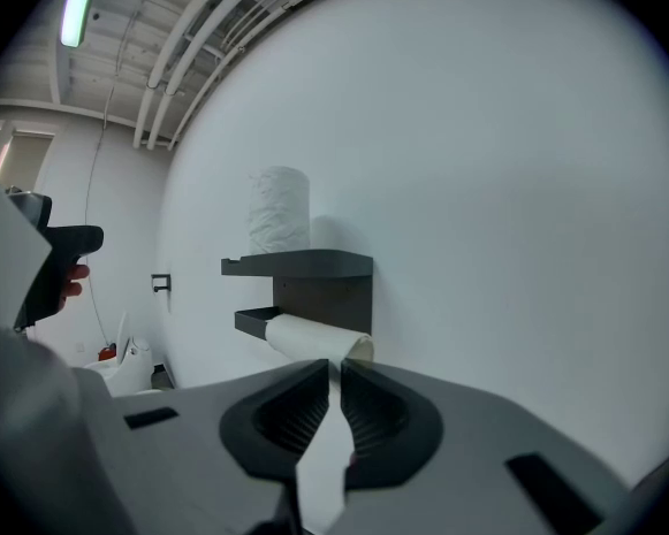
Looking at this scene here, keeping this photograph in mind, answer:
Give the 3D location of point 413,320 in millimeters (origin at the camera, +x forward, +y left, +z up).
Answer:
(163, -81, -54)

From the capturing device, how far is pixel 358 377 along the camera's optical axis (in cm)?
8.0

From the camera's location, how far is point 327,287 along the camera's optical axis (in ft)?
0.710

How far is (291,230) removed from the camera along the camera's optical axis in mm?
165

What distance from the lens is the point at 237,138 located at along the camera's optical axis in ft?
1.262

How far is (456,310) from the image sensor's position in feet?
0.467

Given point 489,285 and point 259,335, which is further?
point 259,335

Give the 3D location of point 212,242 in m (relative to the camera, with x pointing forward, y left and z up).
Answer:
(0.409, 0.326, 0.070)

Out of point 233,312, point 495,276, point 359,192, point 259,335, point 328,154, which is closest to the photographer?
point 495,276

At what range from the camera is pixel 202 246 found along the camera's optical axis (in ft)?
1.492

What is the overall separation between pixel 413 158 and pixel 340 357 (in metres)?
0.206

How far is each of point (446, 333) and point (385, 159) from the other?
0.657 ft

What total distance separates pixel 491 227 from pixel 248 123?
56.6 centimetres

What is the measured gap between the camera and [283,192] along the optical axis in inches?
6.33

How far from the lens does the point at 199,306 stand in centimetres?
46.3

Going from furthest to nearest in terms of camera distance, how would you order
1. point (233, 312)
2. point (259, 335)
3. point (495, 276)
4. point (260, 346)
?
point (233, 312) > point (260, 346) > point (259, 335) > point (495, 276)

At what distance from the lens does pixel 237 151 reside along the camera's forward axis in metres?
0.371

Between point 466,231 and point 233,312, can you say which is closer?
point 466,231

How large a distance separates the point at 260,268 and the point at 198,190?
65.1cm

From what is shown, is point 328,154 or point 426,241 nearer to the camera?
point 426,241

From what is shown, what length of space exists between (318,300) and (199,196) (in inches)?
24.48

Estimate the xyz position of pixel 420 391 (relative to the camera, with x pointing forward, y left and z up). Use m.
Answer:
(0.057, -0.035, -0.051)

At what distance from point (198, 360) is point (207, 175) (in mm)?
668
